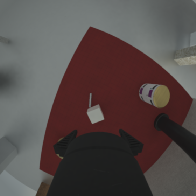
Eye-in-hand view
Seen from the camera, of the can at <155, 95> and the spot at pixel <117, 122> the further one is the spot at pixel <117, 122>.
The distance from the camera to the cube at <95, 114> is 31 cm.
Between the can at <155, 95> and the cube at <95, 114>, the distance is 20 cm.
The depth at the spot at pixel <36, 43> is 90 cm.
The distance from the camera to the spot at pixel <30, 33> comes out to 86 cm.
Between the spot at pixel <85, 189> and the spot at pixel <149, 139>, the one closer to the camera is the spot at pixel <85, 189>.
